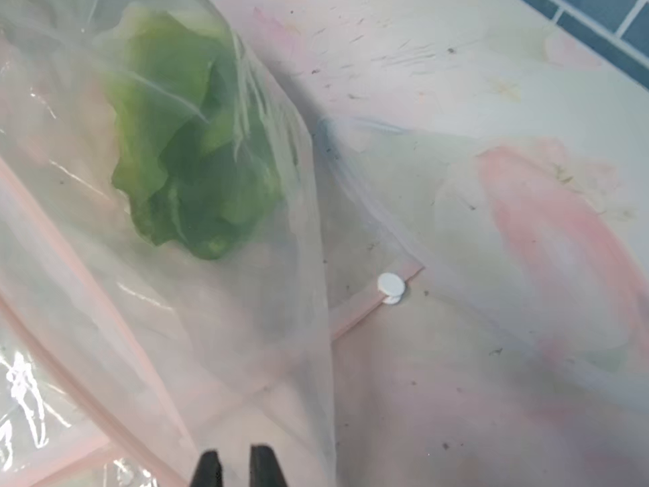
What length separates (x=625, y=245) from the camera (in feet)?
1.166

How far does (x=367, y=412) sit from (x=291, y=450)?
0.149ft

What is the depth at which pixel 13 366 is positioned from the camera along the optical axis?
0.733 ft

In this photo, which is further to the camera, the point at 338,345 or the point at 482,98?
the point at 482,98

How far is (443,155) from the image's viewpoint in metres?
0.377

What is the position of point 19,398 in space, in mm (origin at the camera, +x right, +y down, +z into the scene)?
(-161, 78, 217)

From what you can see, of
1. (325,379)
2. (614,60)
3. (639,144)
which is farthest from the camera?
(614,60)

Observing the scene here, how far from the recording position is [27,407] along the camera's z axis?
21.6 cm

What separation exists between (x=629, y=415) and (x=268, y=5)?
423 millimetres

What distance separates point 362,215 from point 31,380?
0.228m

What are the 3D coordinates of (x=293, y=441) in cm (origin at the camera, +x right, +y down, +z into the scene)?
(-1.8, 9.4, 23.9)

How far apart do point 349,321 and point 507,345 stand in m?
0.090

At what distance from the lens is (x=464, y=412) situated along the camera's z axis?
268mm

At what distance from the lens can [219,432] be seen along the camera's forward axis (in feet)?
0.753

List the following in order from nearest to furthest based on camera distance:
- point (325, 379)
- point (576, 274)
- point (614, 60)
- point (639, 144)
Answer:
point (325, 379) < point (576, 274) < point (639, 144) < point (614, 60)

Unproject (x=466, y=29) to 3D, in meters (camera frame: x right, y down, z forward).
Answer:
(0.138, -0.202, 0.485)

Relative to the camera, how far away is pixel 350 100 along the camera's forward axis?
1.303ft

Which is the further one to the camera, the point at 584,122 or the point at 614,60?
the point at 614,60

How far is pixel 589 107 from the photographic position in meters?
0.439

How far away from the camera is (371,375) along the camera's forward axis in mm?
268

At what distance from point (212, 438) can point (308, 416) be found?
0.051 m

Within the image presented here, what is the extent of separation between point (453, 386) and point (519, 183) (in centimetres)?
16.8
